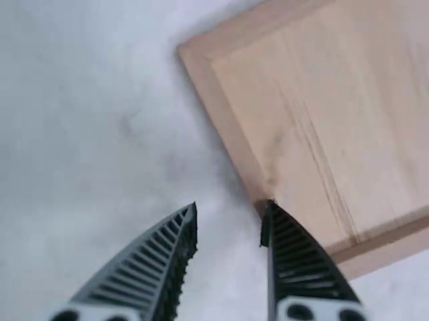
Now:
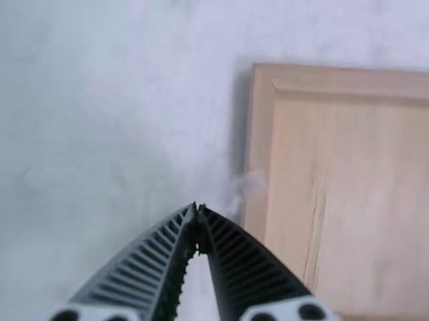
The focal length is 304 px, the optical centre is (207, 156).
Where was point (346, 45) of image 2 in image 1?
out of view
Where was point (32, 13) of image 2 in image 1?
out of view
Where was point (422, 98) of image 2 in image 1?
out of view
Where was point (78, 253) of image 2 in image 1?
[160, 203]
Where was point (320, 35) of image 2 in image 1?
out of view
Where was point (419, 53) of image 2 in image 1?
out of view
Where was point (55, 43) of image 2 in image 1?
out of view
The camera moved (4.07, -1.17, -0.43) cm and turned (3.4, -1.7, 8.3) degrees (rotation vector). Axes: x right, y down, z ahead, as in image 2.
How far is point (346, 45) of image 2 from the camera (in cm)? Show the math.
Same point in image 1: out of view, so can't triangulate
Depth: about 11.2 cm
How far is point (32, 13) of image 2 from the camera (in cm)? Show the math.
Same point in image 1: out of view, so can't triangulate
Depth: about 10.7 cm
